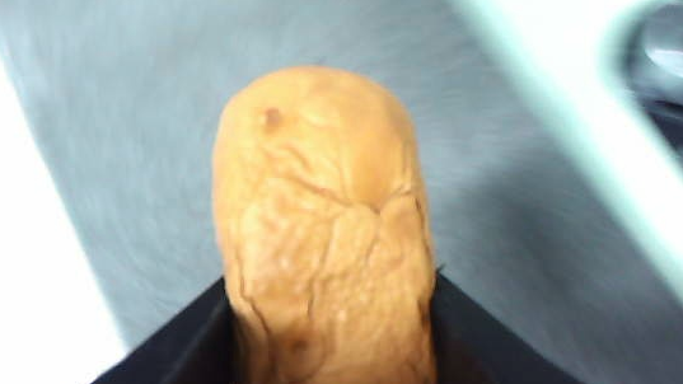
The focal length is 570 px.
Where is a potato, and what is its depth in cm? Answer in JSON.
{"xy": [321, 198], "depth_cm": 10.5}
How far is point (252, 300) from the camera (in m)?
0.103
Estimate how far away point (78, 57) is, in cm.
30.1
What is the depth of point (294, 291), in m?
0.102
